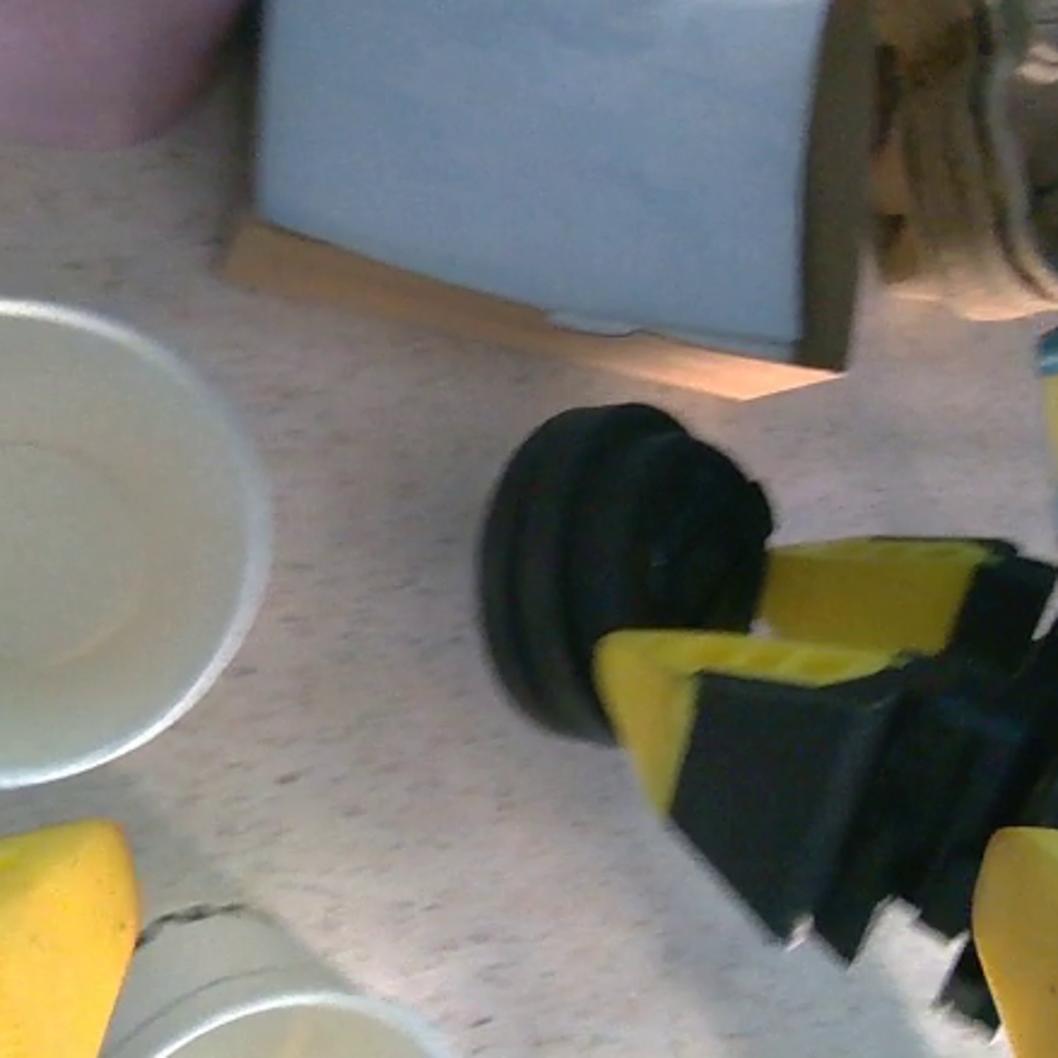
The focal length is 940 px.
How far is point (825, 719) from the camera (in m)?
0.164
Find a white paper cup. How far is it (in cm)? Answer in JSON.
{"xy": [22, 514], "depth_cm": 26.2}
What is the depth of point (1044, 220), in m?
0.414
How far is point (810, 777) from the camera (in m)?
0.168
